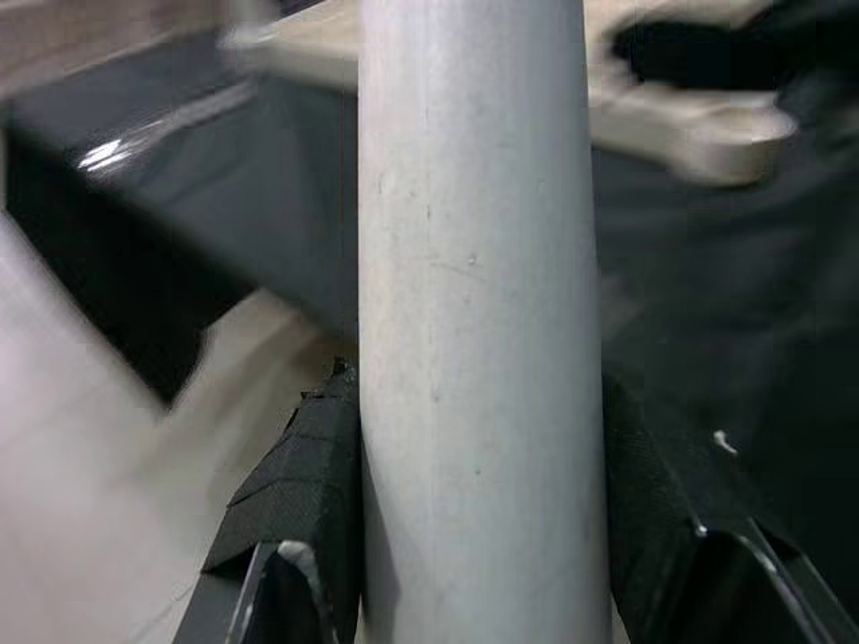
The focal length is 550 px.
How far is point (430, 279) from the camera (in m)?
0.07
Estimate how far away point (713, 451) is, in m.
0.07
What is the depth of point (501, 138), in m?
0.08
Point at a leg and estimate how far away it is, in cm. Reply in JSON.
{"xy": [469, 337], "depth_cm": 7.3}
